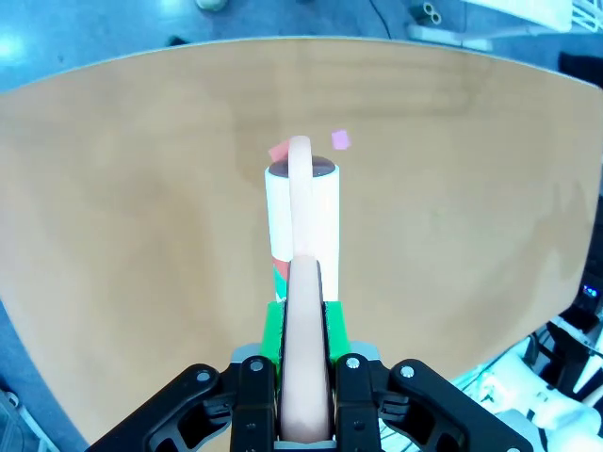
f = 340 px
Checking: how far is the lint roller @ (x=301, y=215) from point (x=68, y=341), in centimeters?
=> approximately 35.4 cm
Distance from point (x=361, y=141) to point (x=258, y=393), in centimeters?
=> approximately 32.8 cm
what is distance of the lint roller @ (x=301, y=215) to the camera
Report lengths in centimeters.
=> approximately 16.4 cm
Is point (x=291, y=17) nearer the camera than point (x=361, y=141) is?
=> no
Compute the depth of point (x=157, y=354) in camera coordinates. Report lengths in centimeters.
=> approximately 37.4 cm
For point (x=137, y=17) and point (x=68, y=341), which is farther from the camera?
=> point (x=137, y=17)
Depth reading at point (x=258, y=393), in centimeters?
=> approximately 9.5 cm
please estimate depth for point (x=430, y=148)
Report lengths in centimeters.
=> approximately 40.9 cm
